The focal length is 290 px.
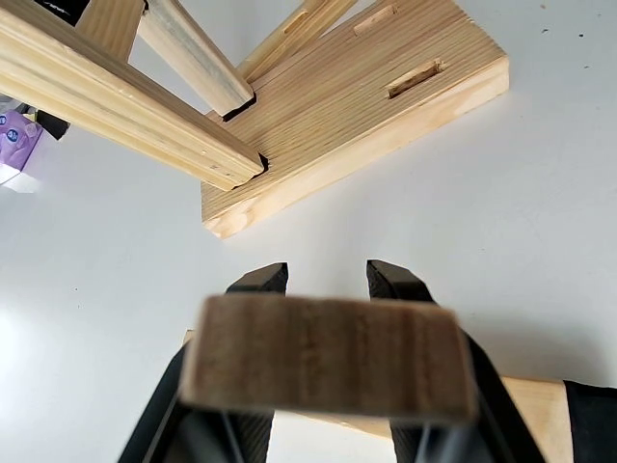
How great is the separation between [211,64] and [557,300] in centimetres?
28.6

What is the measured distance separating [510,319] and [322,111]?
0.627ft

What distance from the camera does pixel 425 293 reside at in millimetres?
73

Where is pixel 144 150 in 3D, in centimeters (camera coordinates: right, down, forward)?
(-10.0, -5.8, 16.9)

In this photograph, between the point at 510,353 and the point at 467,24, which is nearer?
the point at 510,353

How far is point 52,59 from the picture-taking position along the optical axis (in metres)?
0.112

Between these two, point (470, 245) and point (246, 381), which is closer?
point (246, 381)

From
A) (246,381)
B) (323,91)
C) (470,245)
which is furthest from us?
(323,91)

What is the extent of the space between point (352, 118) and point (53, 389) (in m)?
0.383

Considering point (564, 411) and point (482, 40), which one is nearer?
point (564, 411)

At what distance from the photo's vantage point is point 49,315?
34.6 cm

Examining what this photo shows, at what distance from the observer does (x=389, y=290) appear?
3.04 inches

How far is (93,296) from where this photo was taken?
32.1 cm

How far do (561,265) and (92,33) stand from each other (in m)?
0.260

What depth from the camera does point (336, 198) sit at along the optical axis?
22.1 centimetres

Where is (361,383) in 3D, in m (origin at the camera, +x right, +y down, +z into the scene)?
(0.007, 0.023, 0.051)

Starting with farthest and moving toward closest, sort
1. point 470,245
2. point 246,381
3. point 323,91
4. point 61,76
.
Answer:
point 323,91 > point 470,245 > point 61,76 > point 246,381

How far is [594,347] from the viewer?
129mm

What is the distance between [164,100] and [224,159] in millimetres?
50

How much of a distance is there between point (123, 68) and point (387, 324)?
0.164 m

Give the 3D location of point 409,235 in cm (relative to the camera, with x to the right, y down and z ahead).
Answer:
(5.8, -1.0, 18.7)

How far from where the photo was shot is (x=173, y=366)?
61 millimetres

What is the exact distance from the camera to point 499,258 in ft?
0.530
